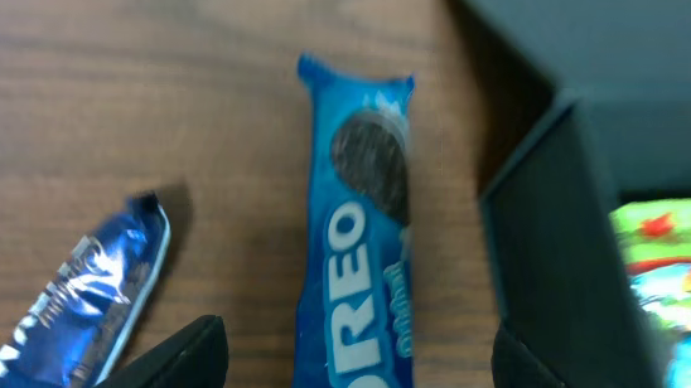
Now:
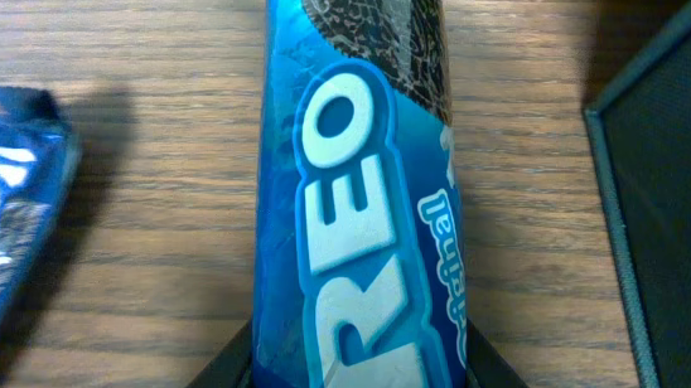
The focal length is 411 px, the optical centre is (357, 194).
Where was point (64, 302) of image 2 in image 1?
[150, 328]
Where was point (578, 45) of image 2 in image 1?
[475, 154]
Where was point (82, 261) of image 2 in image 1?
[160, 300]
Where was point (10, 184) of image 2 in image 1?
[133, 253]
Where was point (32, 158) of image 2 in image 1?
[144, 237]
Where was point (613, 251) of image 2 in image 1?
[493, 287]
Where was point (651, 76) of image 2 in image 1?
[504, 184]
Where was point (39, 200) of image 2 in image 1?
[147, 263]
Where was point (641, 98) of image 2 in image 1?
[501, 196]
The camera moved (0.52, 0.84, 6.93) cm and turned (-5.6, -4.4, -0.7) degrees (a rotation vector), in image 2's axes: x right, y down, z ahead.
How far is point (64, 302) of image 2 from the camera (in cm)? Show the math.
In image 1: (150, 328)
Lens distortion: small
Without the rotation = (150, 328) rotated by (5.6, 4.4, 0.7) degrees = (192, 279)
Disparity in x = 192 − 64 = 128 px
Pixels from centre = 192 − 357 = -165 px
Depth = (focal length × move right − pixels from centre × move ahead) ÷ disparity = (411 × 0.52 − (-165) × 6.93) ÷ 128 = (213.72 − (-1143.45)) ÷ 128 = 1357.17 ÷ 128 = 10.6 cm
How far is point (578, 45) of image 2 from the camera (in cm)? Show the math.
In image 1: (475, 154)
Lens distortion: small
Without the rotation = (475, 154) rotated by (5.6, 4.4, 0.7) degrees = (513, 113)
Disparity in y = 113 − 45 = 68 px
Pixels from centre = 113 − 194 = -81 px
Depth = (focal length × move down − pixels from centre × move ahead) ÷ disparity = (411 × 0.84 − (-81) × 6.93) ÷ 68 = (345.24 − (-561.33)) ÷ 68 = 906.57 ÷ 68 = 13.3 cm
